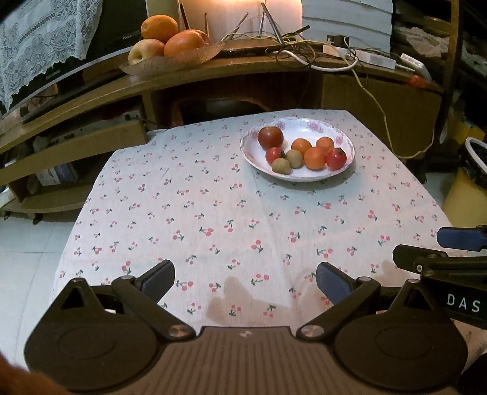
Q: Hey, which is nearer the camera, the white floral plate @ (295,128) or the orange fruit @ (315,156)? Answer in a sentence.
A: Checking the white floral plate @ (295,128) against the orange fruit @ (315,156), the one with less depth is the orange fruit.
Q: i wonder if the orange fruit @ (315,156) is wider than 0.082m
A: no
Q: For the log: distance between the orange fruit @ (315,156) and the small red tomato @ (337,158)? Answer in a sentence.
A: As the crow flies, the orange fruit @ (315,156) to the small red tomato @ (337,158) is 0.033m.
